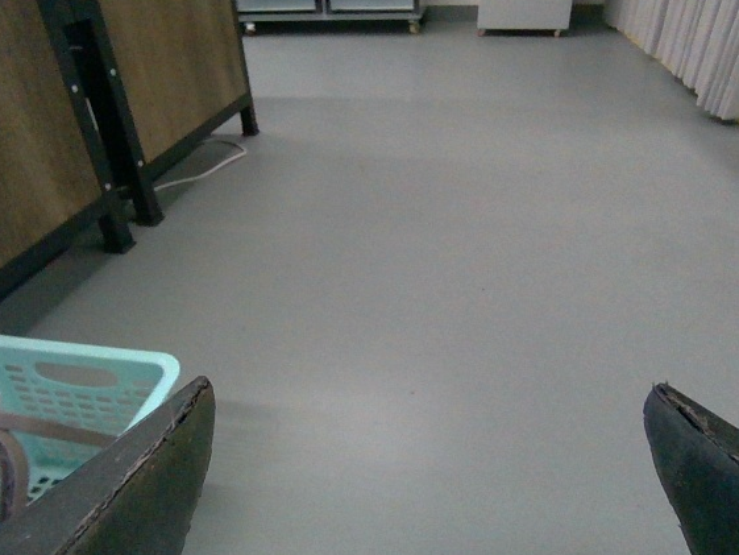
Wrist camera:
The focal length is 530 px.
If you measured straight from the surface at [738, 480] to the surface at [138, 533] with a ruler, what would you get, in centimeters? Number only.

8.8

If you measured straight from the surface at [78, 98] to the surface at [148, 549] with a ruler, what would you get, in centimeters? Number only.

118.1

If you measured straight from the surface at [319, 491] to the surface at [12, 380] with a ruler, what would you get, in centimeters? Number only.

39.3

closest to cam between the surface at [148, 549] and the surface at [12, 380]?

surface at [148, 549]

